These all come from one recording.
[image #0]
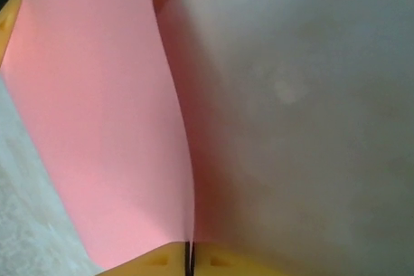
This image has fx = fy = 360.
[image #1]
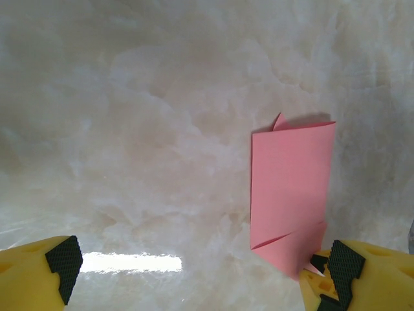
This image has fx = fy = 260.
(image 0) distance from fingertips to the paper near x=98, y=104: 5.1 cm.
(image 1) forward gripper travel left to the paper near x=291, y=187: 12.5 cm.
